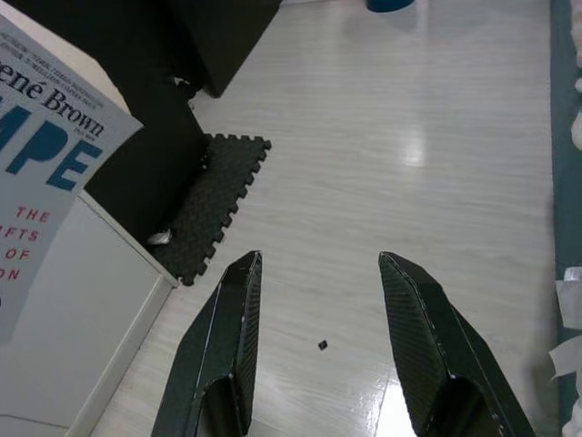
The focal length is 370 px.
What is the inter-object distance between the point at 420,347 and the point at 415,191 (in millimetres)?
956

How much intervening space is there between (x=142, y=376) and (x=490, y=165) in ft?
3.321

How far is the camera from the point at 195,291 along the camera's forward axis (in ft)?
3.259

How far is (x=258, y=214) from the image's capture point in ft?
3.546

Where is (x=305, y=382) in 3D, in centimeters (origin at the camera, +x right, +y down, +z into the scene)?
(4.0, 33.5, 77.2)

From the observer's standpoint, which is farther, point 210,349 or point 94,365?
point 94,365

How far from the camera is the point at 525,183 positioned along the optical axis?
2.995 feet

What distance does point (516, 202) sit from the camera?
888 mm

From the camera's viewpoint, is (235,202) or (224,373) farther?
(235,202)

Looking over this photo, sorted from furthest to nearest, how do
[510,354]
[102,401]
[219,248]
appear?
[219,248]
[102,401]
[510,354]

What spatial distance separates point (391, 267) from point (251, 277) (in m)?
0.037

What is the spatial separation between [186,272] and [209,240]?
4.26 inches

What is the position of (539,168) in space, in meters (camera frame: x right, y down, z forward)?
(0.632, -0.124, 0.928)

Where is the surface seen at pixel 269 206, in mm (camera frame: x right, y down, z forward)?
(-47, -35, 1089)

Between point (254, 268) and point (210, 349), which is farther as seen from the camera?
point (254, 268)

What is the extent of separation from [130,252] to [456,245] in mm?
746

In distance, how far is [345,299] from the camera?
854 mm

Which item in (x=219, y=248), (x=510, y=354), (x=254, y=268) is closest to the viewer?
(x=254, y=268)

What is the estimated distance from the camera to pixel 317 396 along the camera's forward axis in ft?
2.461

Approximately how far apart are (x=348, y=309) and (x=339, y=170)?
427 millimetres

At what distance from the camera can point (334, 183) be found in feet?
3.512

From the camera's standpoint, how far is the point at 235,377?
69mm

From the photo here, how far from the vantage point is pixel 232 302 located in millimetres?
83
